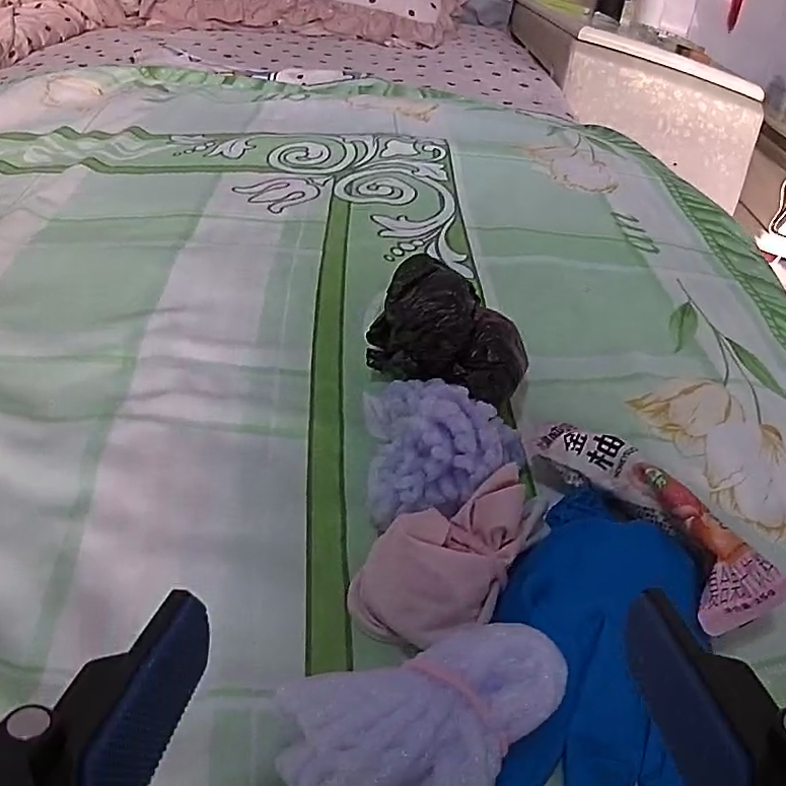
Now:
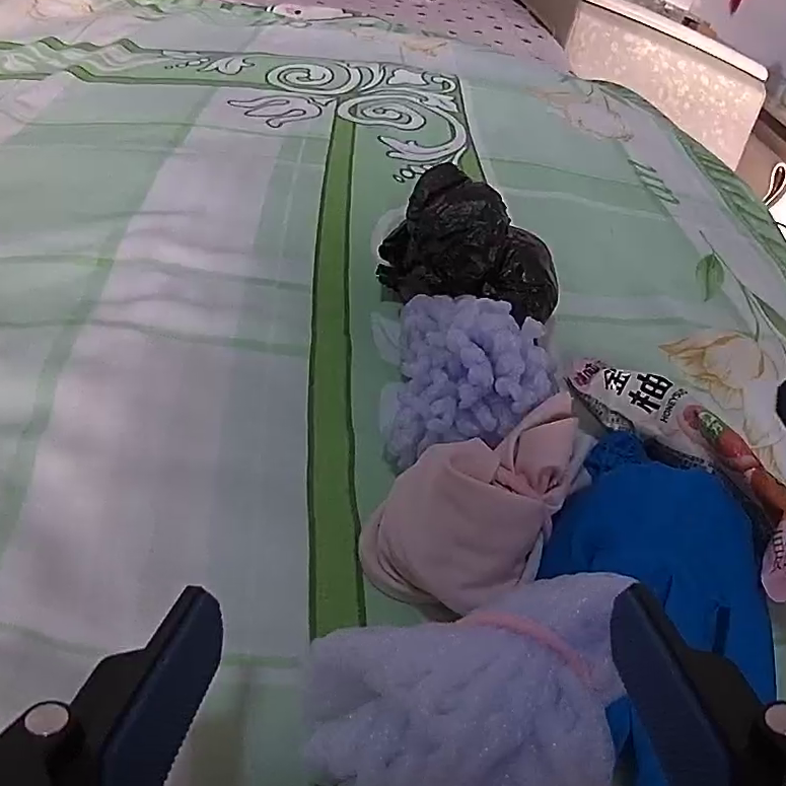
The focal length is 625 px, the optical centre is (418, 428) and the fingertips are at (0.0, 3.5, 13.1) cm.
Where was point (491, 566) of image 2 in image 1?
[447, 612]
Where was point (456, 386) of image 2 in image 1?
[424, 463]
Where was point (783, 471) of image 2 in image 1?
[743, 509]
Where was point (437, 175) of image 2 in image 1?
[411, 267]
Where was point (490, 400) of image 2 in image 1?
[452, 473]
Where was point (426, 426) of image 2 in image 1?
[400, 497]
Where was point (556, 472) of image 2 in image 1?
[506, 531]
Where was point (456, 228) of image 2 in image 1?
[426, 318]
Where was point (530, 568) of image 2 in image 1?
[486, 612]
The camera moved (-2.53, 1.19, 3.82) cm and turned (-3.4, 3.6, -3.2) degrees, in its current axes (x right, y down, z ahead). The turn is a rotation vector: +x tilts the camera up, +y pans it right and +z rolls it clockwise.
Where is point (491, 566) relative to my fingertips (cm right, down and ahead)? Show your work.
Same point in image 1: (447, 612)
Lens distortion: small
Without the rotation = (447, 612) rotated by (3.4, -3.6, 3.2) degrees = (398, 572)
Shift in x = 398 - 491 = -93 px
Pixels from centre = 398 - 418 = -20 px
Depth = (focal length × move right - pixels from centre × move ahead) / shift = (625 × (-2.53) - (-20) × 3.82) / (-93) = (-1581.25 - (-76.4)) / (-93) = -1504.85 / (-93) = 16.2 cm
Right of the camera = (x - centre x) × depth / focal length = (491 - 418) × 16.2 / 625 = 1.9 cm
Down from the camera = (y - centre y) × depth / focal length = (566 - 428) × 16.2 / 625 = 3.6 cm
From the fingertips = (right, down, depth) - fingertips = (1.9, 3.6, 16.2) - (0.0, 3.5, 13.1) = (1.9, 0.1, 3.1) cm
Would the fingertips close on that exact spot? no
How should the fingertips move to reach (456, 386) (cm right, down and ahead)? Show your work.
Same point in image 1: (424, 463)
Lens distortion: small
Without the rotation = (424, 463) rotated by (3.4, -3.6, 3.2) degrees = (384, 425)
Shift in x = 384 - 456 = -72 px
Pixels from centre = 384 - 418 = -34 px
Depth = (focal length × move right - pixels from centre × move ahead) / shift = (625 × (-2.53) - (-34) × 3.82) / (-72) = (-1581.25 - (-129.88)) / (-72) = -1451.37 / (-72) = 20.2 cm
Right of the camera = (x - centre x) × depth / focal length = (456 - 418) × 20.2 / 625 = 1.2 cm
Down from the camera = (y - centre y) × depth / focal length = (386 - 428) × 20.2 / 625 = -1.4 cm
From the fingertips = (right, down, depth) - fingertips = (1.2, -1.4, 20.2) - (0.0, 3.5, 13.1) = (1.2, -4.9, 7.1) cm
Would the fingertips close on that exact spot? no
